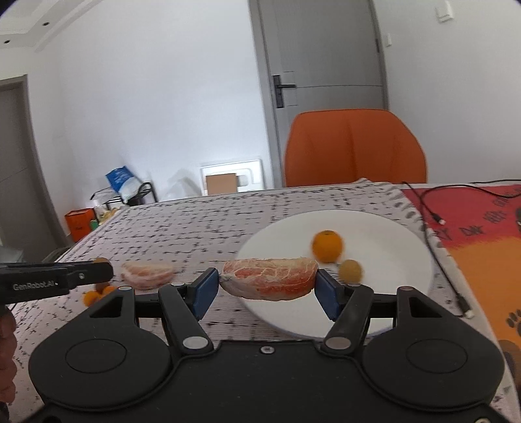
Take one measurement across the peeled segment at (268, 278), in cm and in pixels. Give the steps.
Physical size ≈ 2.3 cm
Edge pixels: (268, 259), (269, 300)
Size in the image = √((269 - 268)² + (300 - 259)²) = 41 px
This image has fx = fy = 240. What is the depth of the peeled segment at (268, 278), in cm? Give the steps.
Distance = focal length · physical size / size in the image = 240 · 2.3 / 41 = 13.5 cm
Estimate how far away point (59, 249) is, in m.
1.894
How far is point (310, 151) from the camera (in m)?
0.688
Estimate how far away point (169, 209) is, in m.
0.508
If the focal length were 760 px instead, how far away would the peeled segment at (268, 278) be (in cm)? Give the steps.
Distance = focal length · physical size / size in the image = 760 · 2.3 / 41 = 42.6 cm
